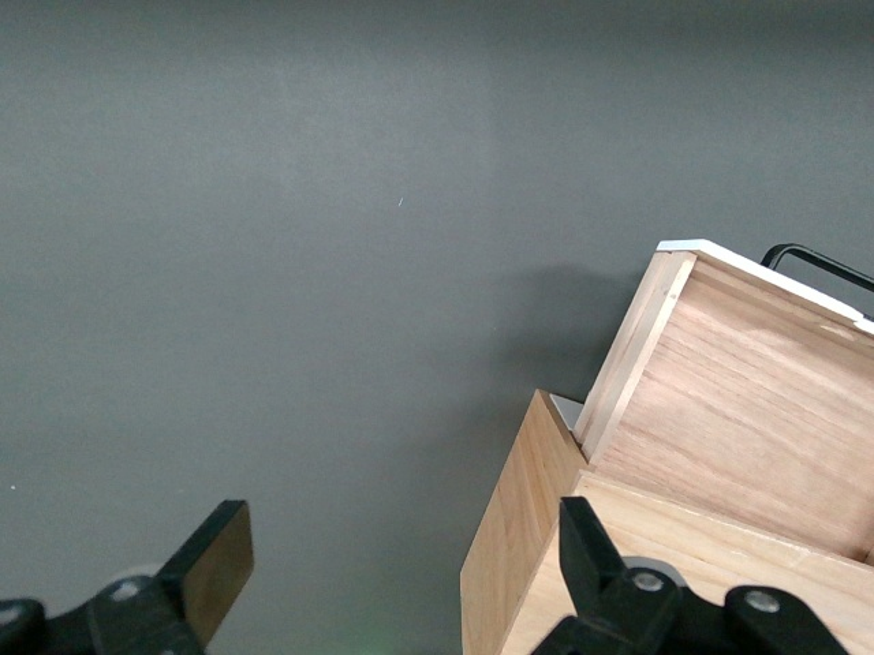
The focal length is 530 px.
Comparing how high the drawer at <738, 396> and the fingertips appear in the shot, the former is higher.
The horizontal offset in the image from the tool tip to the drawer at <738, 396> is 283 millimeters to the right.
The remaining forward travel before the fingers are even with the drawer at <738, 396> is 319 millimeters.
